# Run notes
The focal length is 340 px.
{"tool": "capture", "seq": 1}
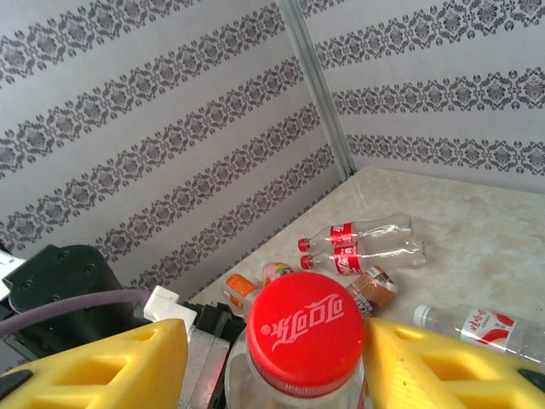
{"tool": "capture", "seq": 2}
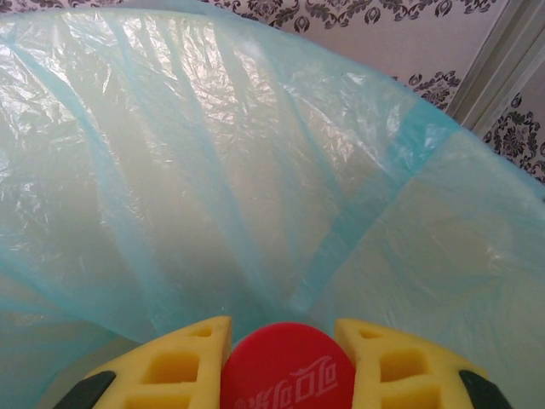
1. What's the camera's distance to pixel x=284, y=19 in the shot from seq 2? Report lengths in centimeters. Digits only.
27.7
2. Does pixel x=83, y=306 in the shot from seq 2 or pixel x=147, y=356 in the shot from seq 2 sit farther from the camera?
pixel x=83, y=306 in the shot from seq 2
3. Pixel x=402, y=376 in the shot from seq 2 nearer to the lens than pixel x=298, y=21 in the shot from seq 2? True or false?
True
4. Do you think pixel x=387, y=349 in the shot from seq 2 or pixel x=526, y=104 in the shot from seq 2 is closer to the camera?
pixel x=387, y=349 in the shot from seq 2
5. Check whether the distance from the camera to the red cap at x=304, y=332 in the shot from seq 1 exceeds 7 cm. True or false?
True
